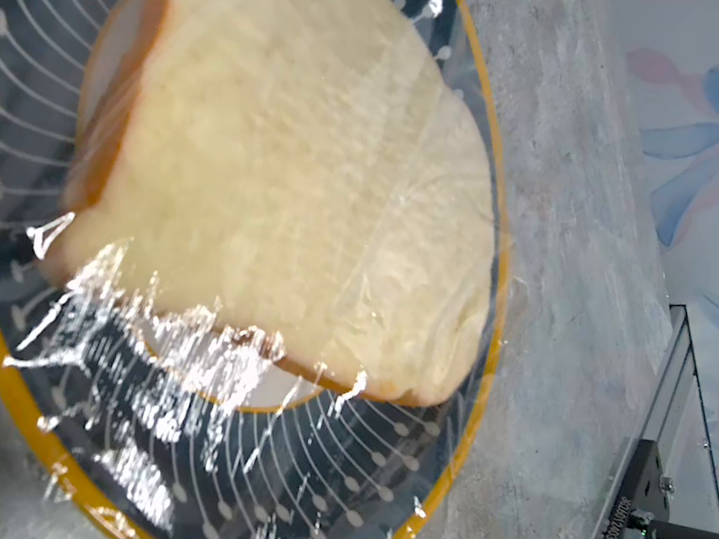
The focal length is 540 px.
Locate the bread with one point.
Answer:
(300, 150)

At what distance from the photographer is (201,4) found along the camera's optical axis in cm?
10.7

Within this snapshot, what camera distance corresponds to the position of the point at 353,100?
14.1cm

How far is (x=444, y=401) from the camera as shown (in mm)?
174

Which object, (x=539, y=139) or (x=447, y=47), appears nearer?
(x=447, y=47)

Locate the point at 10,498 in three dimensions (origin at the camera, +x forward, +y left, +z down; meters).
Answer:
(0.106, 0.077, 0.048)

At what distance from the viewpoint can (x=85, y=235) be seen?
0.086m

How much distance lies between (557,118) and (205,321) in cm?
35.5

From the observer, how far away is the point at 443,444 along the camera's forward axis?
17.8 centimetres

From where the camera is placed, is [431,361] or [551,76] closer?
[431,361]

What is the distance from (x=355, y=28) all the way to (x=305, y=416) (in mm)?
97

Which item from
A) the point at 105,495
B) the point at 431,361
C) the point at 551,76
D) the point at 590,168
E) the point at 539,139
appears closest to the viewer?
the point at 105,495

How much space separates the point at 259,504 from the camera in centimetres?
12.8

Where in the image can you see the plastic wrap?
(135, 359)

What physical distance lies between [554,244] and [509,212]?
0.068 metres

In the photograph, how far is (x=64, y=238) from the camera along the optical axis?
0.278 ft

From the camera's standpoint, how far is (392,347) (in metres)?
0.147

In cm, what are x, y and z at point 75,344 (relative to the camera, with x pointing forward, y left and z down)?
(8.6, 4.9, 1.2)

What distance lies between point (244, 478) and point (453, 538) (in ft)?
0.537
